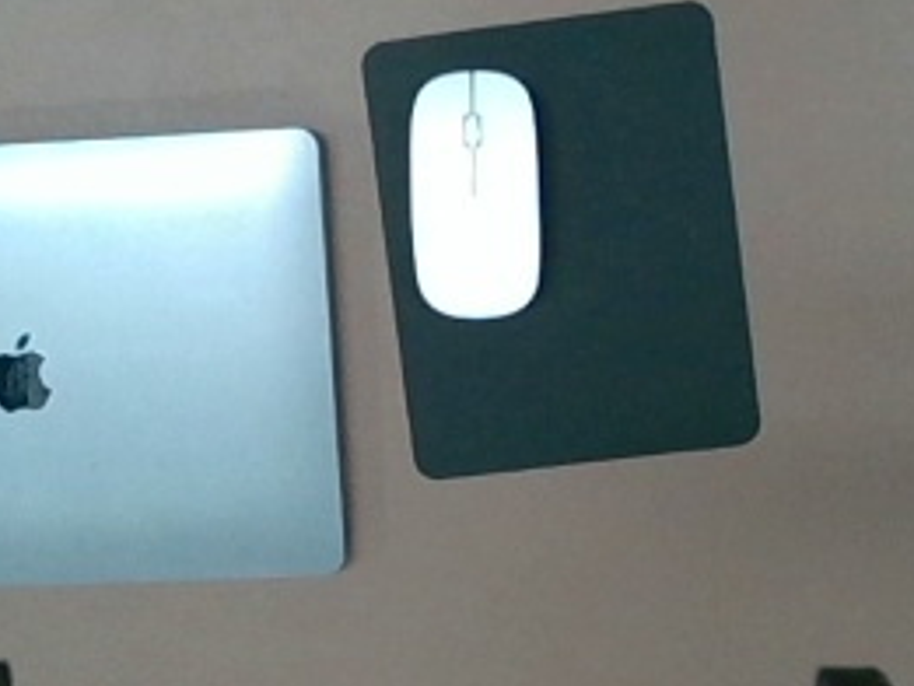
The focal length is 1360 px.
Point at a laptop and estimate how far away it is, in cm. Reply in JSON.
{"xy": [8, 365], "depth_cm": 64.7}
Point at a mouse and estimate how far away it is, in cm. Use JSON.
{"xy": [474, 138], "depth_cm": 62.8}
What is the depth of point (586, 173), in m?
0.634
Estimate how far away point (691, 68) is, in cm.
63.0
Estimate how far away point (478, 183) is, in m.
0.629
